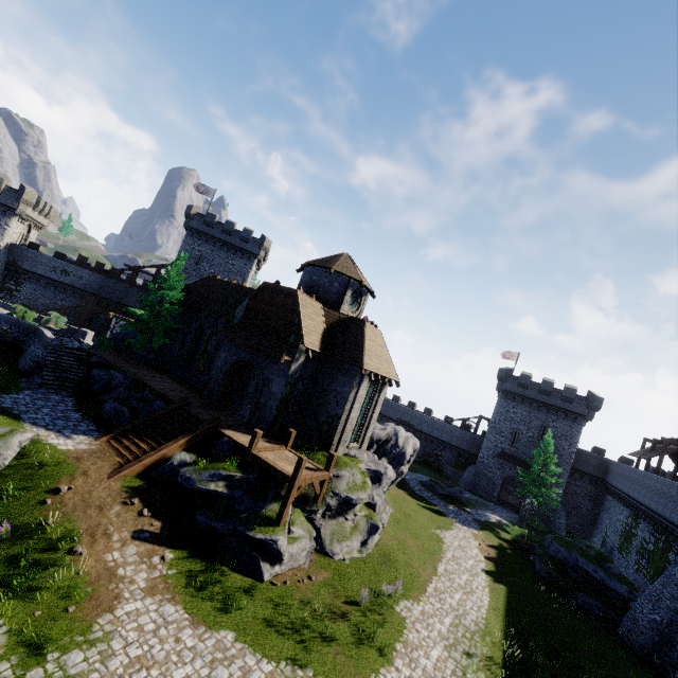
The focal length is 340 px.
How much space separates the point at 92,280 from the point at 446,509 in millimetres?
50725

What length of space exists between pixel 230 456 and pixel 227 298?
16.0 metres

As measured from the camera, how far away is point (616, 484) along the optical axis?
36.1 meters

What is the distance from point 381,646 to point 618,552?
31008mm

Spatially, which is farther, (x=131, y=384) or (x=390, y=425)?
(x=390, y=425)

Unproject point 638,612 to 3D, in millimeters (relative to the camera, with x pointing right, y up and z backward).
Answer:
(18332, -16775, -20766)

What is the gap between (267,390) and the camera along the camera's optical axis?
816 inches

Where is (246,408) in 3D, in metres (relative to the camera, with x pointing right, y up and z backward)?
(-7.02, -5.25, -25.67)

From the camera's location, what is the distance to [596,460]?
42.0 meters

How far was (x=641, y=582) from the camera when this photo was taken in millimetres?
25125

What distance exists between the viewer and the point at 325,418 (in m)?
21.8

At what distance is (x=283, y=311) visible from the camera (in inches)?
846

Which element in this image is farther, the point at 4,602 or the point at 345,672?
the point at 345,672

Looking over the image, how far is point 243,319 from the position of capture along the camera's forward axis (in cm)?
2298

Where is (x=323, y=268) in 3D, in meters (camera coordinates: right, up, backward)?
(-1.13, 5.20, -25.02)

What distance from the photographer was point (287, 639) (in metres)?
11.9

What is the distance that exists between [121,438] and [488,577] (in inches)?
946

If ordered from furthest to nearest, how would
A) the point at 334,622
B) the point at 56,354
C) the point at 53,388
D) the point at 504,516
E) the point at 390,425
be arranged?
the point at 504,516, the point at 390,425, the point at 56,354, the point at 53,388, the point at 334,622

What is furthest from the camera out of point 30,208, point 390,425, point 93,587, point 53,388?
point 30,208

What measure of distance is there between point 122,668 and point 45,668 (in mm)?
1766

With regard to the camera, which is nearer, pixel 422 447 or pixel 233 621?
pixel 233 621

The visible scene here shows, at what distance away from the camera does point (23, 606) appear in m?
9.76

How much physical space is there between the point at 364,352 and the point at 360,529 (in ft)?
33.7
